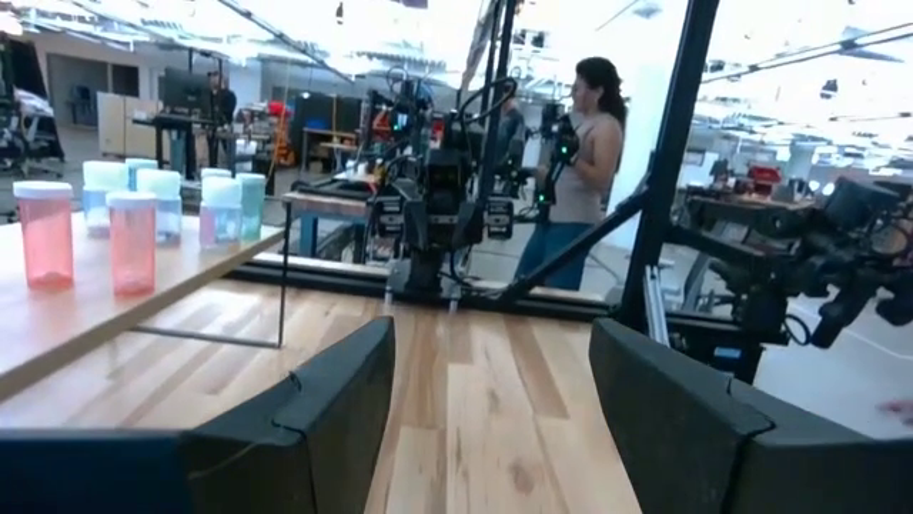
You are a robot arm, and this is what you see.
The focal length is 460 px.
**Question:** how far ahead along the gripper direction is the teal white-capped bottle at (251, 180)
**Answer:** 337 millimeters

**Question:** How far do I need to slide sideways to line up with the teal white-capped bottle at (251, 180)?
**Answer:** Left by 208 millimeters

